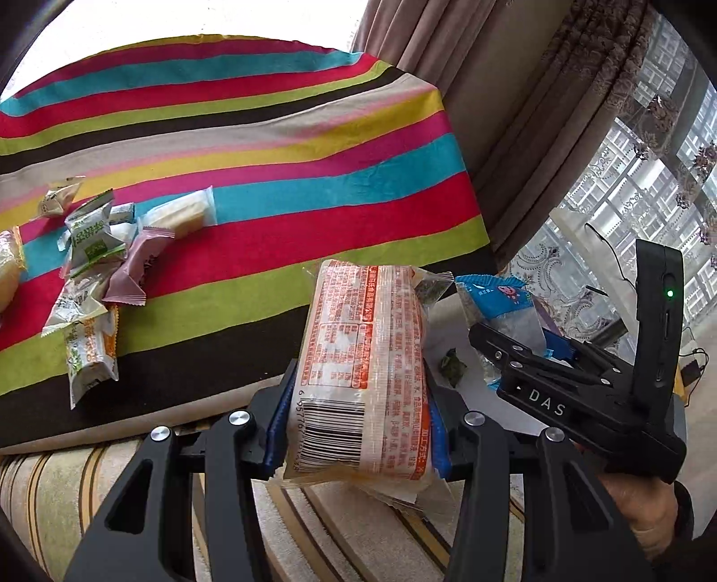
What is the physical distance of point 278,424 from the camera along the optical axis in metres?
0.08

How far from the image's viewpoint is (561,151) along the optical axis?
0.54 m

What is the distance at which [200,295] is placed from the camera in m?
0.19

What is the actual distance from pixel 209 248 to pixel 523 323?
0.863 ft

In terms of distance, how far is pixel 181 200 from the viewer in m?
0.21

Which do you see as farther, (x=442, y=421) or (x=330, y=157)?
(x=330, y=157)

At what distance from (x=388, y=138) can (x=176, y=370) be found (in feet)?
1.30

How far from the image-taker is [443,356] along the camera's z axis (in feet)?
1.30

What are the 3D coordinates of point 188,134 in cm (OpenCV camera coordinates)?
(-25.8, -24.5, 30.1)

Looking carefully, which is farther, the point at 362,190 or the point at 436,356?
the point at 436,356

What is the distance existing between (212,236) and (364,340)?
0.20 metres

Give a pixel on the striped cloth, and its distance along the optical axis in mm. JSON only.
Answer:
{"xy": [268, 156], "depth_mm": 332}

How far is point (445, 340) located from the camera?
16.47 inches

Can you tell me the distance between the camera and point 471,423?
0.07 m

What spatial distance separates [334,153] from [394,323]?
342 millimetres

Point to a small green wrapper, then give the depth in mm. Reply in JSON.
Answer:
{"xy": [453, 365], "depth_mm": 383}

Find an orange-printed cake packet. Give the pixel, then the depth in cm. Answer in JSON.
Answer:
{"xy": [363, 371], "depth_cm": 9.7}

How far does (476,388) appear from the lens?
15.20 inches

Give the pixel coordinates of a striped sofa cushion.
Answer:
(90, 483)

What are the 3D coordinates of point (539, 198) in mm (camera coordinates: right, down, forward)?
(547, -304, 672)
